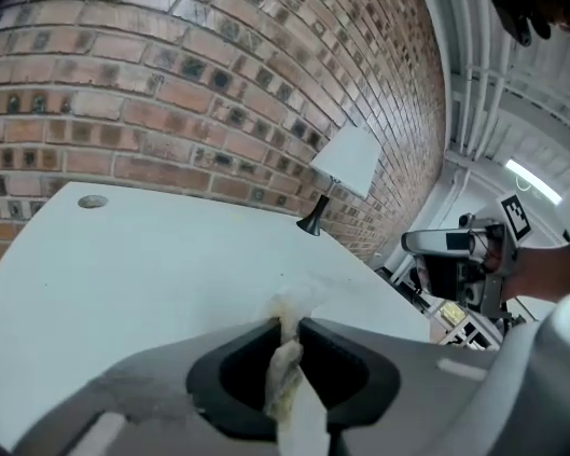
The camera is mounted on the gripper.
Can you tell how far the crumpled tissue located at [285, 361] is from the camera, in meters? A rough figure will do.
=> Roughly 0.09 m.
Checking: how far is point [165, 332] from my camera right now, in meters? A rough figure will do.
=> Roughly 0.11 m.
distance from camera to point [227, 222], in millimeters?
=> Roughly 362 mm.
